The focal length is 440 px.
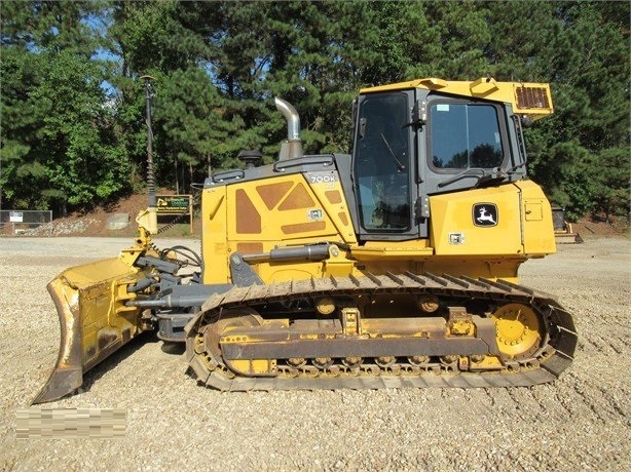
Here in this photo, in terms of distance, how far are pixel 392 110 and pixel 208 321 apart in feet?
9.14

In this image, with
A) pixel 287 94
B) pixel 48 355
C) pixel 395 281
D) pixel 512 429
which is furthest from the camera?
pixel 287 94

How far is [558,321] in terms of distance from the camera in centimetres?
424

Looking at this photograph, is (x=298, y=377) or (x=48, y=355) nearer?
(x=298, y=377)

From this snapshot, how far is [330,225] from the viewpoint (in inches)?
184

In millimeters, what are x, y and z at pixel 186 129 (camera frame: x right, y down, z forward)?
(-6971, -5749, 23734)

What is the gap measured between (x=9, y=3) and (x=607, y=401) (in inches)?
1690

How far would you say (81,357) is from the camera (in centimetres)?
401

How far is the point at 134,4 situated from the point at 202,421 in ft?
136

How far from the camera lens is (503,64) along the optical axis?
24.6m

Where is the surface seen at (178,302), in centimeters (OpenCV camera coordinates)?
(-145, 70, 464)

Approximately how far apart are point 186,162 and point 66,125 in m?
9.11

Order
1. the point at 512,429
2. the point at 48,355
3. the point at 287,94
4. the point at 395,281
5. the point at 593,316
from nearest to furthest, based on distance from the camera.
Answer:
the point at 512,429 → the point at 395,281 → the point at 48,355 → the point at 593,316 → the point at 287,94

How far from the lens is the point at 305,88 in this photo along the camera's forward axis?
75.7 ft

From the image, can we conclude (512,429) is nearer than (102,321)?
Yes

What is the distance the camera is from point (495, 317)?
4.38 meters

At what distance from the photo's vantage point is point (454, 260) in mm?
4484

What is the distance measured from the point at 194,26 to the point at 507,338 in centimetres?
2657

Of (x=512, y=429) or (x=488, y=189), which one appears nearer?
(x=512, y=429)

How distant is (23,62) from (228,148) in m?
16.9

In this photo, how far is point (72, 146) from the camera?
2923 centimetres

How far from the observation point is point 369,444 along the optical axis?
3211mm

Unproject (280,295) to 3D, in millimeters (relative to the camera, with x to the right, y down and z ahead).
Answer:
(-314, 523, 3887)
